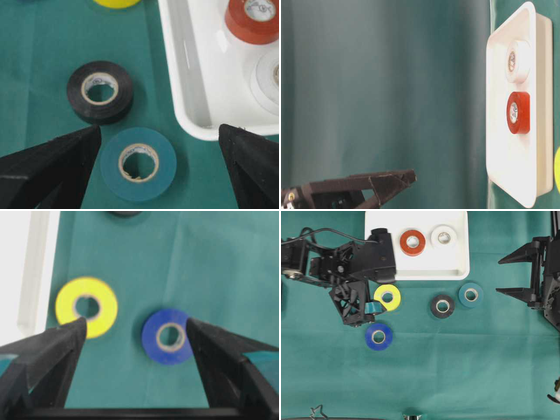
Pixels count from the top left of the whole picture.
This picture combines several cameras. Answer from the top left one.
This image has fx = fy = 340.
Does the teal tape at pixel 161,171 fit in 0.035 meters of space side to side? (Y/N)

N

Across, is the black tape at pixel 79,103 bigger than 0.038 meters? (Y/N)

Y

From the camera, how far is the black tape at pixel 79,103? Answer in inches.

The camera is 13.1 inches from the black tape at pixel 79,103.

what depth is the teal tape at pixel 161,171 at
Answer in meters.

Approximately 0.315 meters.

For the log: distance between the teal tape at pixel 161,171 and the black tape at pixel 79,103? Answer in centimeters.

Straight line: 10.4 centimeters.

